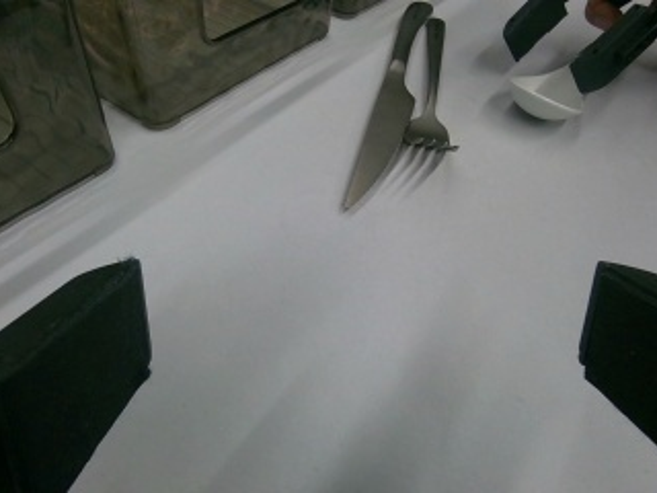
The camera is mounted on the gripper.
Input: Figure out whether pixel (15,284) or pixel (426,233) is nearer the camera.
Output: pixel (15,284)
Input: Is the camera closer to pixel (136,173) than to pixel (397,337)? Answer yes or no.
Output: no
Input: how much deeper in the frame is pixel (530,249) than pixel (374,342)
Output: 1.5 inches
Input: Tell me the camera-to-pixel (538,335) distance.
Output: 6.6 inches
